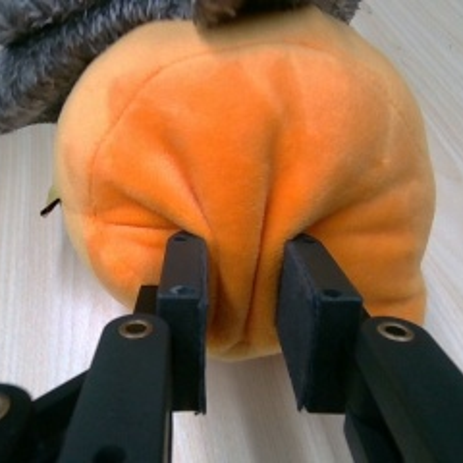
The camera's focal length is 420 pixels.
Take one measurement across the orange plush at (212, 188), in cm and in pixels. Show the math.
Physical size: about 8.5 cm
Edges: (62, 203), (431, 168)
Size in the image = sqrt((431 - 62)^2 + (203 - 168)^2) = 371 px
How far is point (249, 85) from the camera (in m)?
0.082
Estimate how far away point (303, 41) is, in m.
0.086
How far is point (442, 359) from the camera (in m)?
0.062
